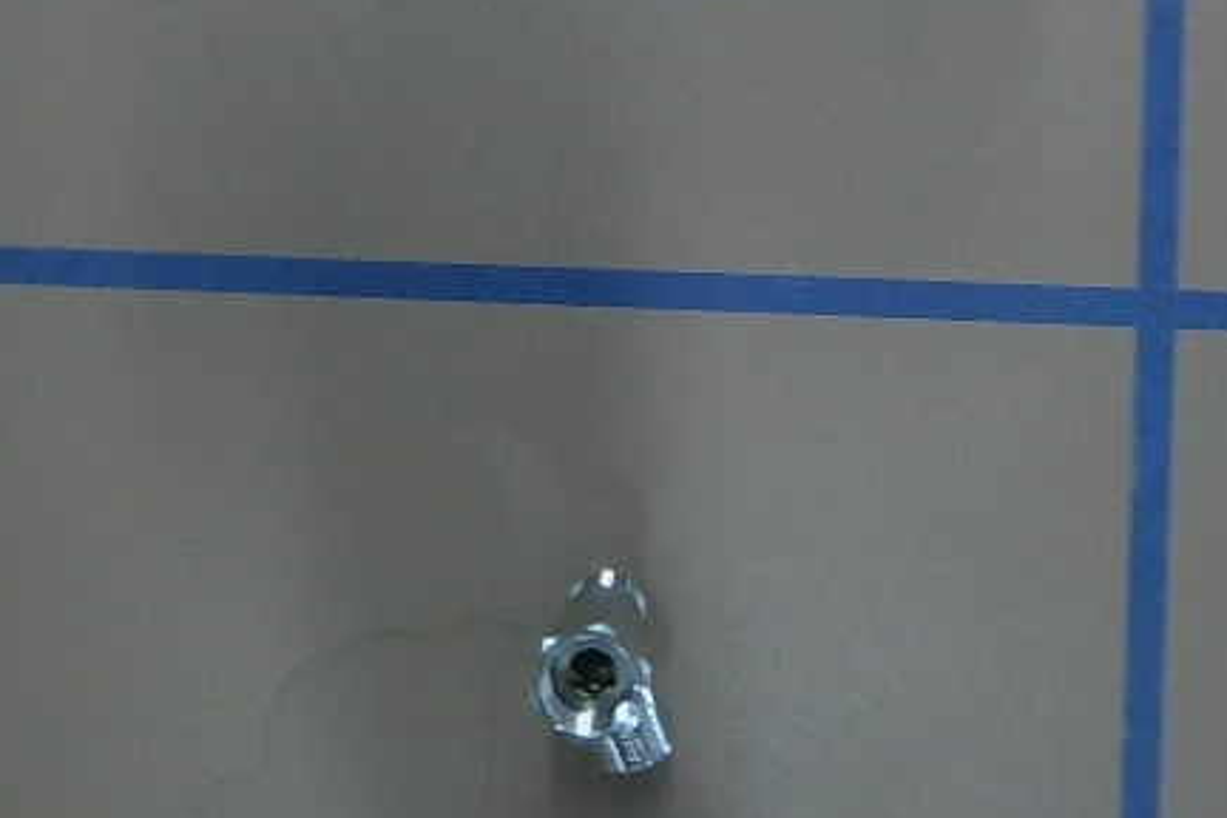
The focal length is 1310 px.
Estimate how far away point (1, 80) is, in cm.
34.8
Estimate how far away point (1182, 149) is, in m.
0.34
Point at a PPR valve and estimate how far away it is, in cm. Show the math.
Position in the image: (595, 694)
Edge pixels: (539, 684), (648, 666)
Size in pixels = sqrt((648 - 539)^2 + (684 - 666)^2) = 110 px
Actual size: about 2.4 cm
Distance from the camera = focal length * actual size / size in pixels = 1310 * 2.4 / 110 = 28.6 cm
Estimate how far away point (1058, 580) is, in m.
0.34
